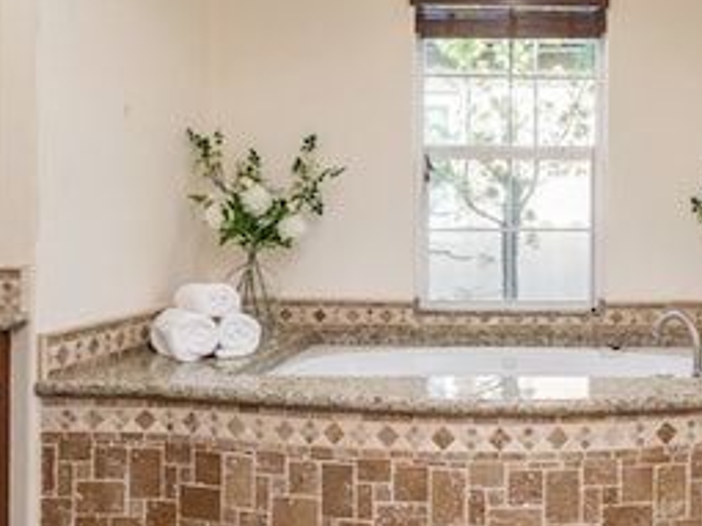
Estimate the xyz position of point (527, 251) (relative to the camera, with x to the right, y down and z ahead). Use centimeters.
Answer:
(80, -5, 348)

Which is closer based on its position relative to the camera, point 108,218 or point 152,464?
point 152,464

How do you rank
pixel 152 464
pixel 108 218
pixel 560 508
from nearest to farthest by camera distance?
pixel 560 508
pixel 152 464
pixel 108 218

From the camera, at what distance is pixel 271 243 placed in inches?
132

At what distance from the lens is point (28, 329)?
2581 millimetres

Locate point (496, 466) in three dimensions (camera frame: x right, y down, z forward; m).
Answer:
(0.40, 0.54, 2.09)

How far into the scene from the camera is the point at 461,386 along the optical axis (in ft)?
7.41

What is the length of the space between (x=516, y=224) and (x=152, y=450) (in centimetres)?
178

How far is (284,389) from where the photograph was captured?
2315 millimetres

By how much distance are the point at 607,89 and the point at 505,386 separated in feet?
5.53

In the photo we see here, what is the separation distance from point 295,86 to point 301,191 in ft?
1.61

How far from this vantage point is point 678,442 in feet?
6.70

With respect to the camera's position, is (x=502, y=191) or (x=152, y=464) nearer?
(x=152, y=464)

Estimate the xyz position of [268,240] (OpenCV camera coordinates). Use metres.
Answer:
(-0.30, -0.09, 3.35)

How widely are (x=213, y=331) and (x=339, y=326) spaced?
2.62 ft

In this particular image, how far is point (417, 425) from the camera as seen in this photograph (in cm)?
215

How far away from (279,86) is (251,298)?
3.04 ft

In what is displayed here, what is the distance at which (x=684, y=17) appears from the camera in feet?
10.5

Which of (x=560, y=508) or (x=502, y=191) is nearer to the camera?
(x=560, y=508)

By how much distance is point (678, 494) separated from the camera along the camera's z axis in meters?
2.04

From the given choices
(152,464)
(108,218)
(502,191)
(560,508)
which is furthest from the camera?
(502,191)

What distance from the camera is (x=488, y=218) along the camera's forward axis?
3514 millimetres

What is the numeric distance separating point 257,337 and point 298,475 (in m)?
0.75
